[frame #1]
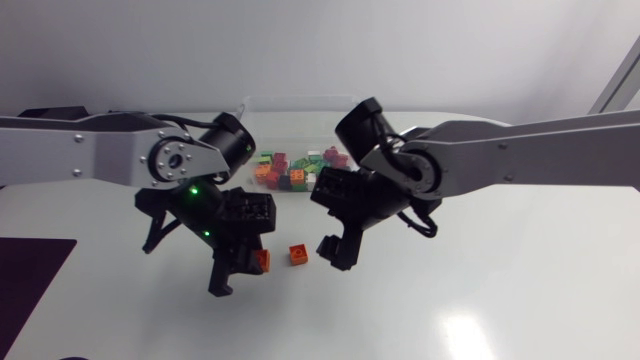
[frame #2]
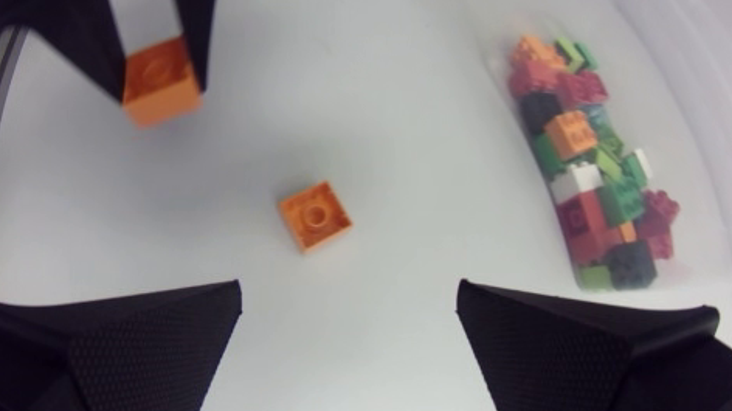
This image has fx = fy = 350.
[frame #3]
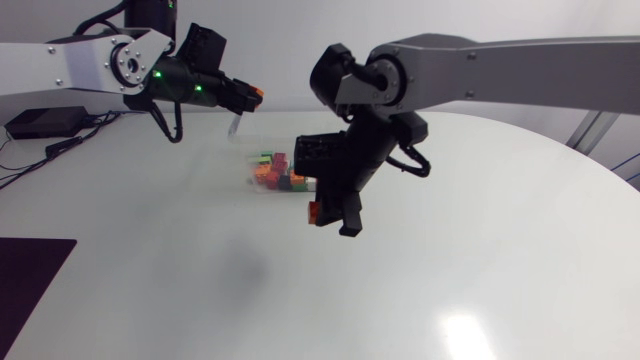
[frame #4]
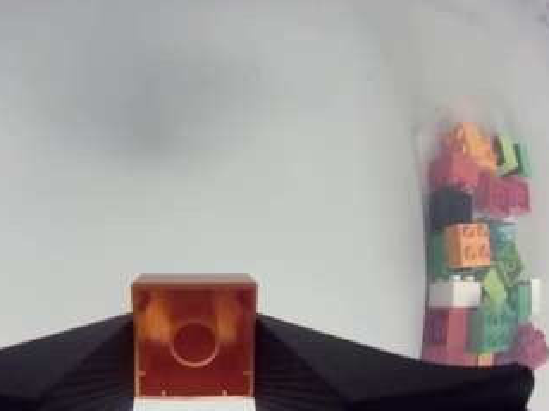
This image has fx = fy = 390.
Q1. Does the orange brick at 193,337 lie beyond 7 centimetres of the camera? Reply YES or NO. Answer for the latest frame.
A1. YES

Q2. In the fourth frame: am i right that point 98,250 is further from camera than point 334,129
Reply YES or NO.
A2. NO

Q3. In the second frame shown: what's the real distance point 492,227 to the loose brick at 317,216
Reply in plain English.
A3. The distance of point 492,227 from the loose brick at 317,216 is about 12.6 centimetres.

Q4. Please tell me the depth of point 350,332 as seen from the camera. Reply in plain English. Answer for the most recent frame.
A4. Point 350,332 has a depth from the camera of 27.2 centimetres.

